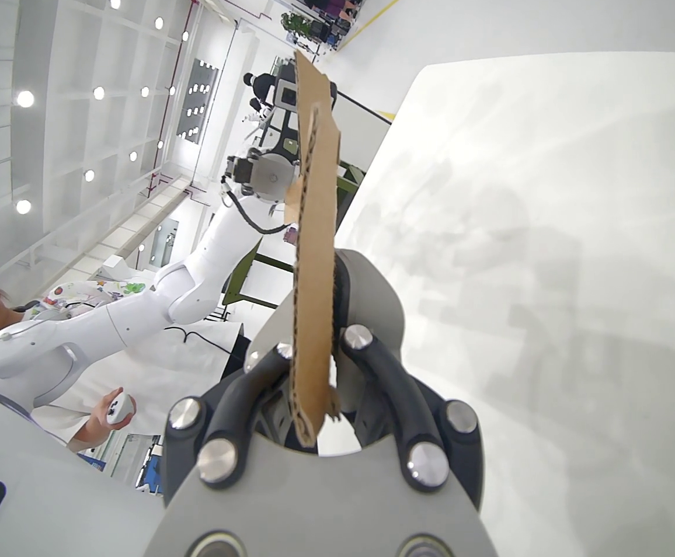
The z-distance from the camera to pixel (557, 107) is 221 mm.
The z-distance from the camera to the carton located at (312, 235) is 83 mm.
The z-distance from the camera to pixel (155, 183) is 5765 mm.
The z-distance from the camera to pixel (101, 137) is 4292 mm.
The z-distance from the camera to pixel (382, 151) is 541 mm.
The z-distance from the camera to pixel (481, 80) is 322 mm.
